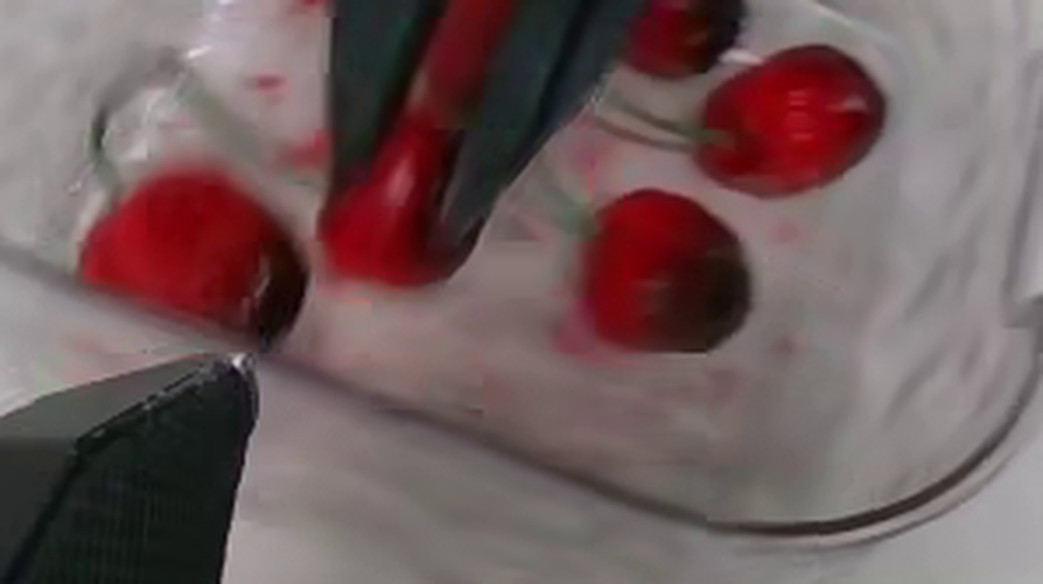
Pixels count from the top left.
[request] Length of the cherry at (785, 124) (longest side)? Give it in centimeters.
[reply] 3.4
[request] Give your best guess for how wide the cherry at (785, 124) is. Give it in centimeters.
[reply] 2.4
